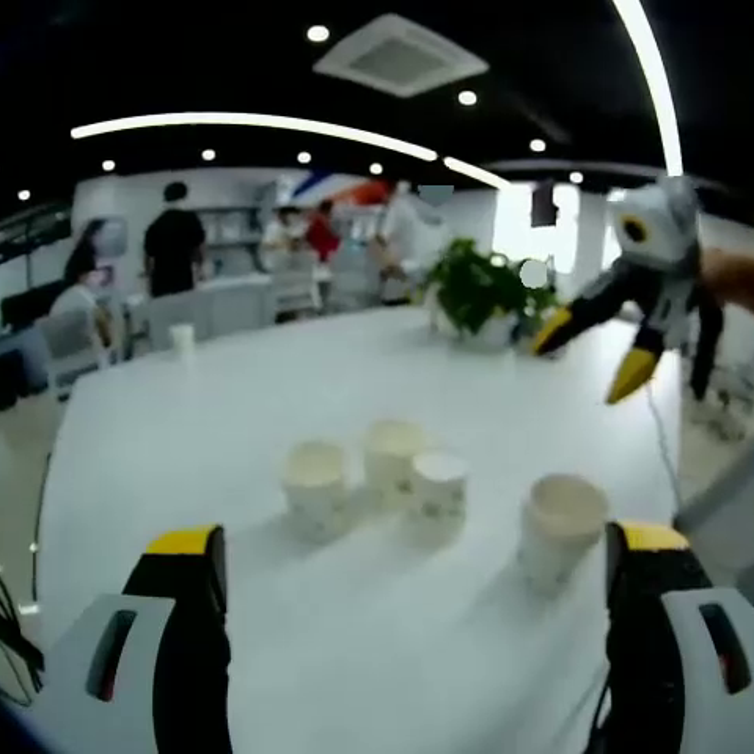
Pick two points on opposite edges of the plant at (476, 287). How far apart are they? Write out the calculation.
Real size: about 27.7 cm
Edge pixels: (438, 261), (521, 318)
Size in the image = sqrt((521 - 438)^2 + (318 - 261)^2) = 101 px
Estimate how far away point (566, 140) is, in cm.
314.6
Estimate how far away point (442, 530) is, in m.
0.30
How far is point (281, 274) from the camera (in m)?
2.72
